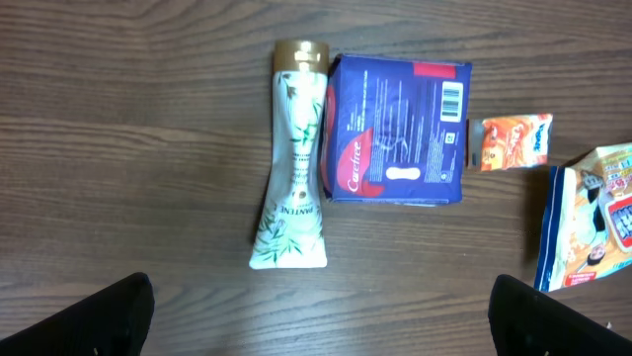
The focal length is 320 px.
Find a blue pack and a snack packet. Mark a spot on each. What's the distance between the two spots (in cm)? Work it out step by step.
Blue pack: pixel (393, 137), depth ~ 26.8 cm
Snack packet: pixel (587, 223), depth ~ 32.7 cm
Gap in the image plane ~ 22.9 cm
Depth gap = 32.7 - 26.8 = 5.9 cm
Total distance = sqrt(gap in the image plane**2 + depth gap**2) = sqrt(22.9**2 + 5.9**2) = 23.6 cm
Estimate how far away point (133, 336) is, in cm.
8.4
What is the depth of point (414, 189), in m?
0.278
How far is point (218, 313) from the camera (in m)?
0.337
